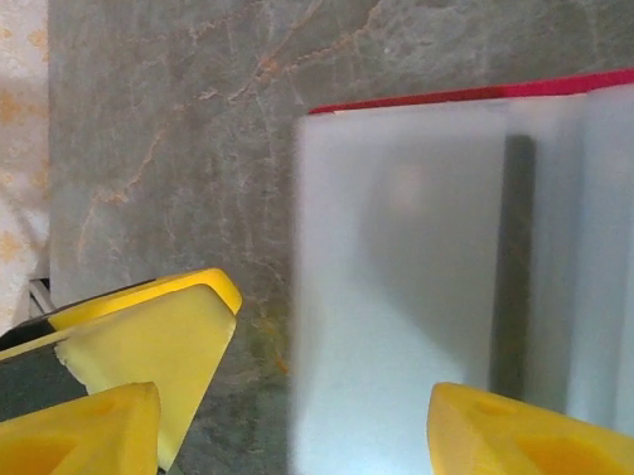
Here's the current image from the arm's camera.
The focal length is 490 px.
> Please tell me the depth of point column 194, row 92 as seen from the camera. (Unit: centimeters) Number only.
20.5
> depth from camera for point column 306, row 173
(Unit: centimeters) Number only.
14.9
> depth of point column 501, row 461
(Unit: centimeters) Number only.
6.6
